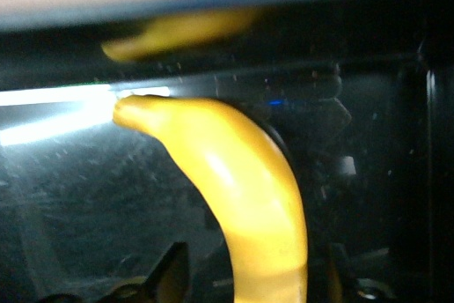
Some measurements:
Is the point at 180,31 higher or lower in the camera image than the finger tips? higher
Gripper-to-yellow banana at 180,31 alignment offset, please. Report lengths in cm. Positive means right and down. [-1.5, -9.7]
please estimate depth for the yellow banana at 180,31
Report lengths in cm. 9.0
